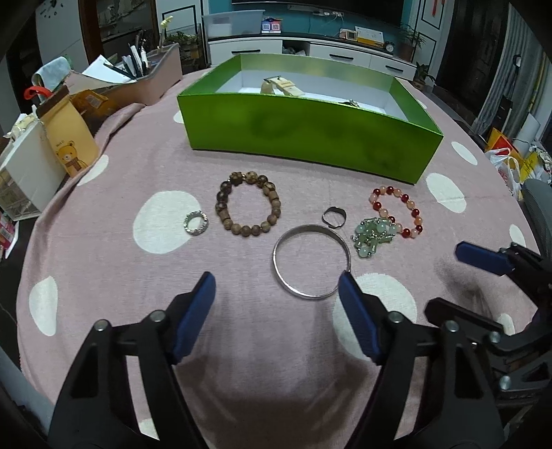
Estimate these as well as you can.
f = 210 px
Prompt: Please give distance of the surface at 424,119 from the surface at 240,78.
Response: 307 mm

Prompt: Please determine whether the surface at 247,170 is closer to the camera than the surface at 312,326.
Response: No

Prompt: is the surface at 424,119 closer than 80 mm to the camera
Response: No

Prompt: depth from camera for the surface at 240,78
Response: 321 mm

